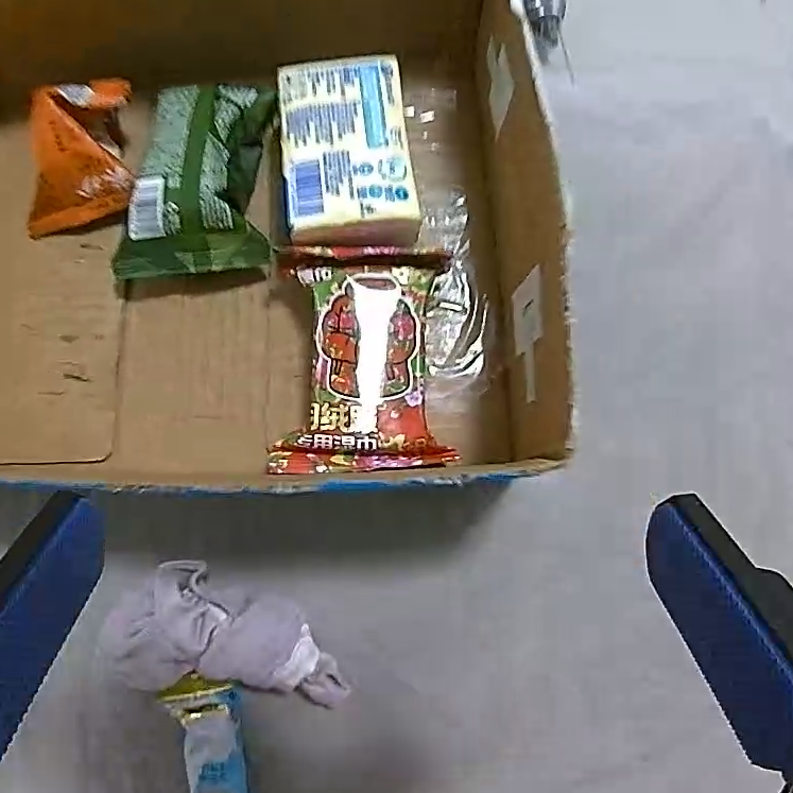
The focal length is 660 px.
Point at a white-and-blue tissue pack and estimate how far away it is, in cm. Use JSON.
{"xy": [345, 150], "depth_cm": 28.9}
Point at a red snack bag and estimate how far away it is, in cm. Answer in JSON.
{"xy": [369, 359], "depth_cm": 28.0}
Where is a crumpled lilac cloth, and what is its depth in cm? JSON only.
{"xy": [220, 637], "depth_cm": 25.1}
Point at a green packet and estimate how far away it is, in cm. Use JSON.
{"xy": [195, 174], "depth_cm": 29.9}
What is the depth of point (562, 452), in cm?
20.3
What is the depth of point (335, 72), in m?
0.301
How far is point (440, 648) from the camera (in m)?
0.272
